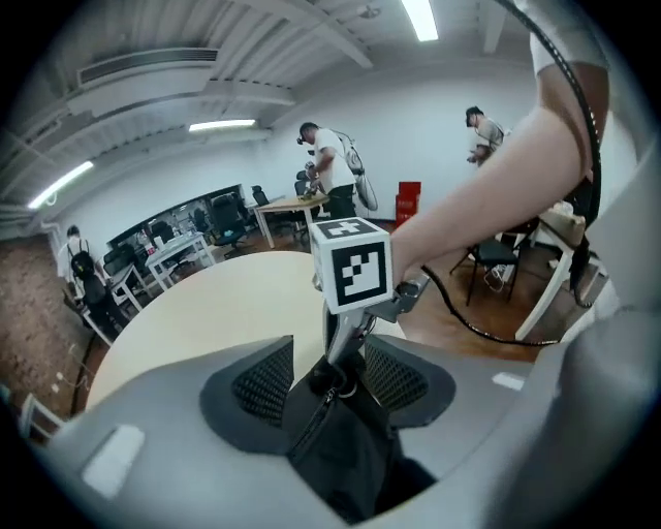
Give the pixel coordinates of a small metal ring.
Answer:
(343, 391)

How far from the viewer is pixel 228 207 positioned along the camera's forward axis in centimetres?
251.7

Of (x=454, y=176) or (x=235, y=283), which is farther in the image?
(x=454, y=176)

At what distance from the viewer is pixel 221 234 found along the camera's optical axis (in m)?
2.476

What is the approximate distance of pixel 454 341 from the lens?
0.825 metres

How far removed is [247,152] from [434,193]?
457.3 cm

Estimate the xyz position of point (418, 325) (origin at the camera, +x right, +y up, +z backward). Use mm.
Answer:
(645, -475, -1001)

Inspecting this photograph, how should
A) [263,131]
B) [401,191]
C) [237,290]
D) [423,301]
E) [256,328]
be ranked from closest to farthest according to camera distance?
[256,328] → [237,290] → [423,301] → [401,191] → [263,131]

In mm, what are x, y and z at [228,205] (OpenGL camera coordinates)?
(-1914, 1060, -2514)

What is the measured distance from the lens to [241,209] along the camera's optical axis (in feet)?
10.792

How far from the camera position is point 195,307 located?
1.362 feet

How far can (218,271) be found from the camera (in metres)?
0.597

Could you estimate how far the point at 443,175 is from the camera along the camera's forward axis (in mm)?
1843

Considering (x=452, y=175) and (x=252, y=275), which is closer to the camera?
(x=252, y=275)

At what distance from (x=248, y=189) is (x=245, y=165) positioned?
2.192 feet

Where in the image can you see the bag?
[347,455]

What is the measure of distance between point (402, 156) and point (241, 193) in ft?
13.106

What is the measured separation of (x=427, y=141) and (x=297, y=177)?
2.252 metres

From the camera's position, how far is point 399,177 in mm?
2260
